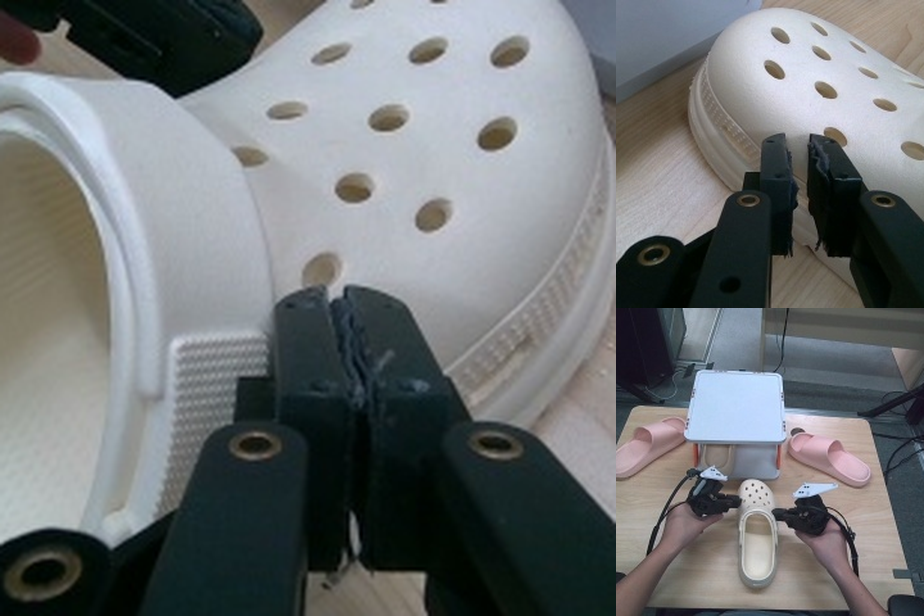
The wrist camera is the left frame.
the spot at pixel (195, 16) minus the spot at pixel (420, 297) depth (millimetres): 44
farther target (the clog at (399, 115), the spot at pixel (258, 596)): clog at (399, 115)
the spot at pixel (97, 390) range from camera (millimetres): 144
